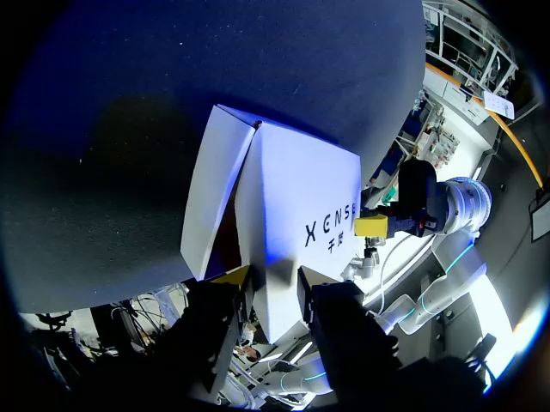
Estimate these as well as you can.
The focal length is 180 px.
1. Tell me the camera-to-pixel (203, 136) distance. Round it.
10 centimeters
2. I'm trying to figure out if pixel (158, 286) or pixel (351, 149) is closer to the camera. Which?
pixel (158, 286)
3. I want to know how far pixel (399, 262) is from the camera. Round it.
383 centimeters
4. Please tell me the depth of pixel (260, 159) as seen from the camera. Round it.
9 centimeters
